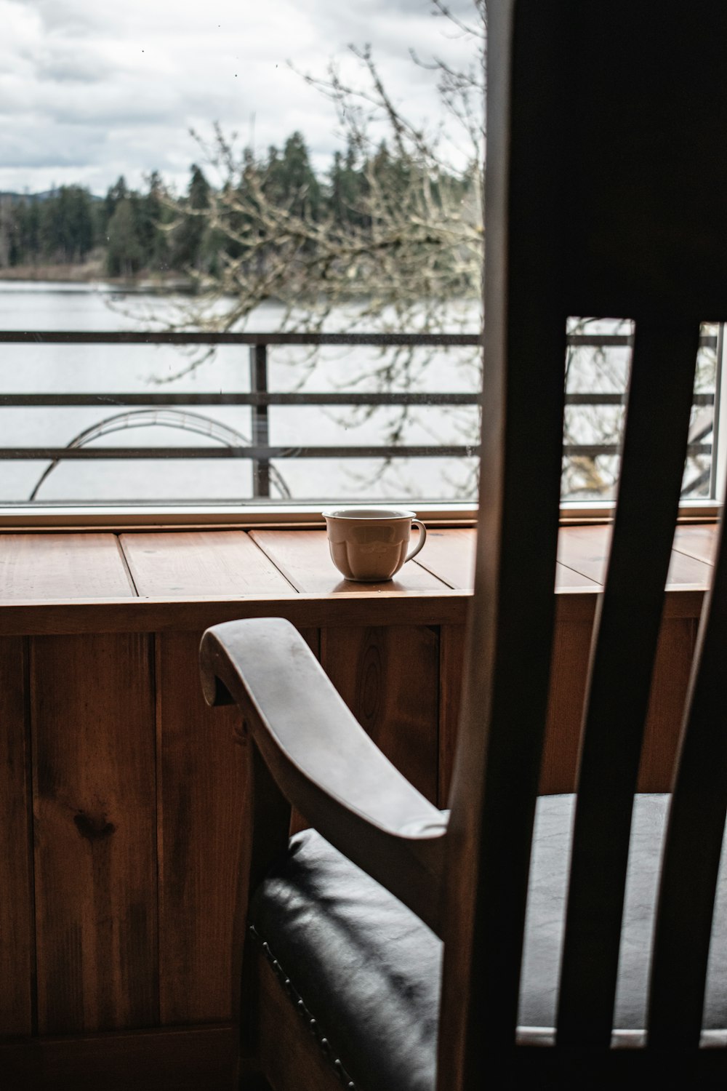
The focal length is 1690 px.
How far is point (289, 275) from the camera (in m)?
2.591
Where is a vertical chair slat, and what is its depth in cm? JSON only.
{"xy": [624, 668], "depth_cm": 124.0}
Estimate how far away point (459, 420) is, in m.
2.652
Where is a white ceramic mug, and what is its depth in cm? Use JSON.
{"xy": [371, 541], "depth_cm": 207.4}
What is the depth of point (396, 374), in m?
2.635
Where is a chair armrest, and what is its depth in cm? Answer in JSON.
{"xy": [326, 757], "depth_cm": 137.4}
